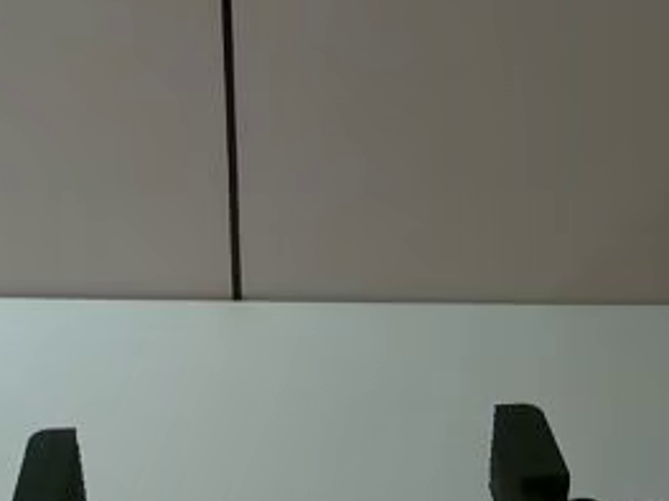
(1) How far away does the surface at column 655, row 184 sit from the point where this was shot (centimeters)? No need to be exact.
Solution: 46
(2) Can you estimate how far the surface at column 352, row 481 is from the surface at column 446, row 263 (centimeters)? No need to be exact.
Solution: 13
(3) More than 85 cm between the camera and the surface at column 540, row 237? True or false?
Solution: False.
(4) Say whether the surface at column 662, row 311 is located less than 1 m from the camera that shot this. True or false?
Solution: True.
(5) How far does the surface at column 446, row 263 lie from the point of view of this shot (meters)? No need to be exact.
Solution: 0.49
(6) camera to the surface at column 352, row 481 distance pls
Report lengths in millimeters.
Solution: 414
